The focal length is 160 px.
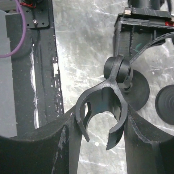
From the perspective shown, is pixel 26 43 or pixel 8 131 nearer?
pixel 8 131

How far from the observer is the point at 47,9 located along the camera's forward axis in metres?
0.454

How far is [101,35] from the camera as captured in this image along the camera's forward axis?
444 mm

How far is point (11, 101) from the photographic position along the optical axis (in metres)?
0.429

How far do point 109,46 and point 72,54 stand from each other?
0.108 metres

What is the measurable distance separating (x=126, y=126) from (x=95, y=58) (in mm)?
346

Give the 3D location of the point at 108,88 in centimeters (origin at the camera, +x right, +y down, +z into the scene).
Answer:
(1.6, 0.1, 11.5)

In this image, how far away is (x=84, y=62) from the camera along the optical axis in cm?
43.6

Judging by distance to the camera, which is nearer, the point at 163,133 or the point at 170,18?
the point at 163,133

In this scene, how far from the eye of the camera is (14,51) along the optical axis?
1.434ft

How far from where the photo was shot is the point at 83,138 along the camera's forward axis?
0.408m

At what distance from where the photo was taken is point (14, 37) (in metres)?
0.454

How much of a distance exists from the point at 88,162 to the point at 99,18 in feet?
1.293

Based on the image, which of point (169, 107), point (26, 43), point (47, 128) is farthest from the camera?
point (26, 43)

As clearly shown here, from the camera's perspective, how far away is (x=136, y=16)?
0.238 metres

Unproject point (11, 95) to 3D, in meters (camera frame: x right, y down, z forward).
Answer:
(-0.190, 0.023, 0.431)

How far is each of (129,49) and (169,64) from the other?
23.6cm
